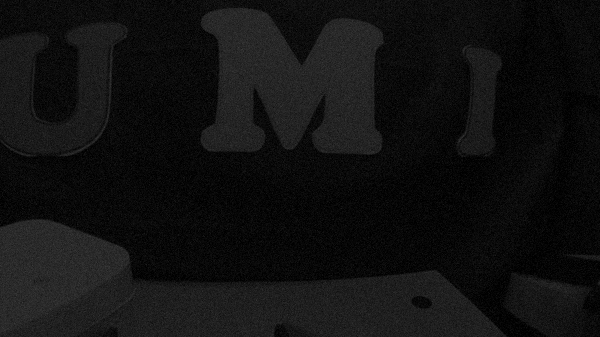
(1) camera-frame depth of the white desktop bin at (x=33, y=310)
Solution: From the lens, the white desktop bin at (x=33, y=310) is about 14.9 centimeters away.
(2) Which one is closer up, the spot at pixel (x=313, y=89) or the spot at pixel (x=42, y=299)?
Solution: Of the spot at pixel (x=42, y=299) and the spot at pixel (x=313, y=89), the one nearer the lens is the spot at pixel (x=42, y=299).
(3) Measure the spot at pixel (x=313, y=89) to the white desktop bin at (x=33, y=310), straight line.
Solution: The Euclidean distance from the spot at pixel (x=313, y=89) to the white desktop bin at (x=33, y=310) measures 52.4 centimeters.
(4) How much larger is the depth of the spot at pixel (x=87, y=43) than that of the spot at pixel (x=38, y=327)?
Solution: The spot at pixel (x=87, y=43) is more remote from the camera than the spot at pixel (x=38, y=327) by 30.2 centimeters.
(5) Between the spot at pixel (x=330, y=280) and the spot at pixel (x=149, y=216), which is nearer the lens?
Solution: Measured from the camera, the closer of the spot at pixel (x=149, y=216) and the spot at pixel (x=330, y=280) is the spot at pixel (x=149, y=216).
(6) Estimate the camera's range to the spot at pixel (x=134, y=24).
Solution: The z-distance from the camera to the spot at pixel (x=134, y=24) is 46.8 centimeters.
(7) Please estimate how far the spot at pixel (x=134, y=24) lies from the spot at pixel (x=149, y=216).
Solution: The spot at pixel (x=134, y=24) and the spot at pixel (x=149, y=216) sit about 39.4 centimeters from each other.
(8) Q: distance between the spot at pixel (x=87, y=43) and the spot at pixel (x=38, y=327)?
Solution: The spot at pixel (x=87, y=43) and the spot at pixel (x=38, y=327) are 52.5 centimeters apart.
